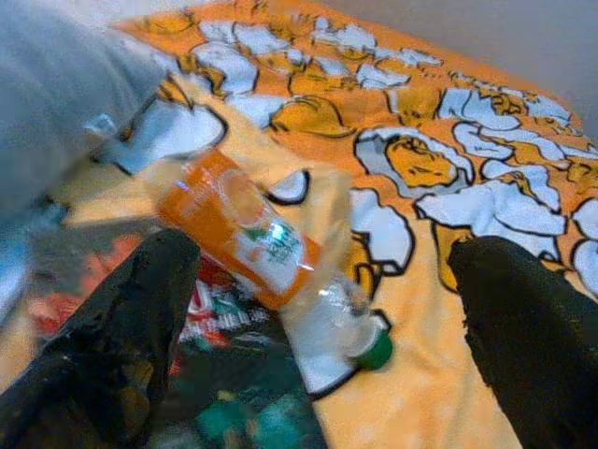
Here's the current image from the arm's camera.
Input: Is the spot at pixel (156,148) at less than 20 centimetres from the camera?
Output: No.
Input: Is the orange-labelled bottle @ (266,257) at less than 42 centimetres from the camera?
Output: Yes.
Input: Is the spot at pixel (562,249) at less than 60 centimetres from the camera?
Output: Yes.
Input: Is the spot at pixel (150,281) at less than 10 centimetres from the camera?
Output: Yes.
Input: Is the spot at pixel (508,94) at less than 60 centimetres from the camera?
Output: No.
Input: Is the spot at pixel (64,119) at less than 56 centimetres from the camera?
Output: Yes.
